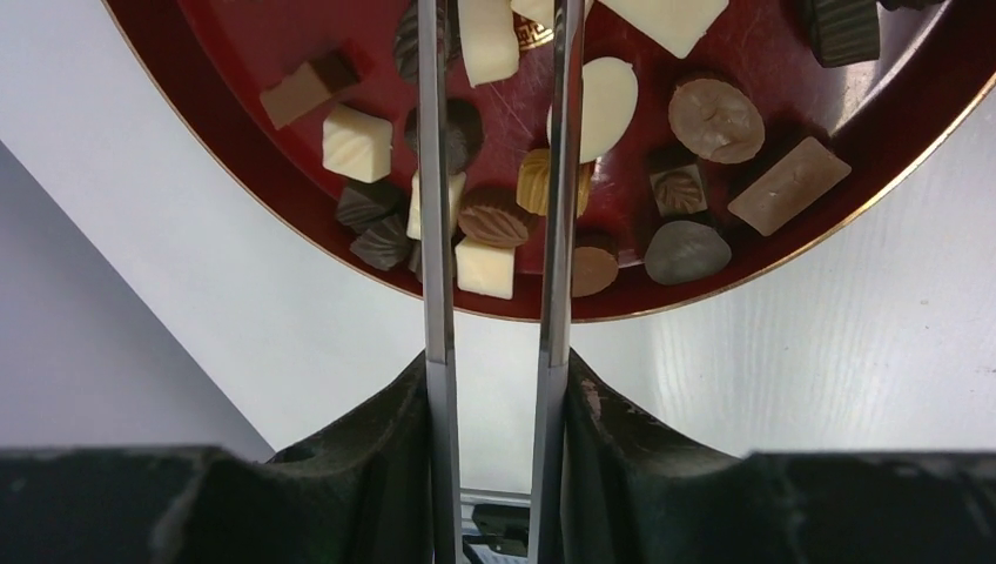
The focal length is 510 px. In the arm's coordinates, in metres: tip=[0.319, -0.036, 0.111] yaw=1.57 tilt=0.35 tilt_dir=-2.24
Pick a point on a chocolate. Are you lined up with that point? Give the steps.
Chocolate: pixel (811, 170)
Where the gripper would land: (561, 191)
Gap right in the picture ~ 0.089 m
Gap up in the picture ~ 0.030 m
Picture right, in the arm's axes = (cos(yaw), sin(yaw)) = (cos(1.57), sin(1.57)) = (0.001, 1.000)
Picture up, in the arm's axes = (-sin(yaw), cos(yaw)) = (-1.000, 0.001)
Move = gap right * picture right + gap up * picture up = 0.089 * (0.001, 1.000) + 0.030 * (-1.000, 0.001) = (-0.030, 0.089) m
Target = tip + move = (0.319, -0.036) + (-0.030, 0.089) = (0.289, 0.053) m
Distance to move = sqrt((-0.030)**2 + 0.089**2) = 0.094 m
Lined up (within 0.02 m)? 0.094 >= 0.02, so no
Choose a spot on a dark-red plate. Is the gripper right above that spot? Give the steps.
Dark-red plate: pixel (219, 47)
Where the gripper would land: (561, 191)
Gap right in the picture ~ -0.148 m
Gap up in the picture ~ 0.054 m
Picture right, in the arm's axes = (cos(yaw), sin(yaw)) = (cos(1.57), sin(1.57)) = (0.001, 1.000)
Picture up, in the arm's axes = (-sin(yaw), cos(yaw)) = (-1.000, 0.001)
Move = gap right * picture right + gap up * picture up = -0.148 * (0.001, 1.000) + 0.054 * (-1.000, 0.001) = (-0.054, -0.148) m
Target = tip + move = (0.319, -0.036) + (-0.054, -0.148) = (0.265, -0.184) m
Distance to move = sqrt((-0.054)**2 + (-0.148)**2) = 0.158 m
Lined up (within 0.02 m)? 0.158 >= 0.02, so no
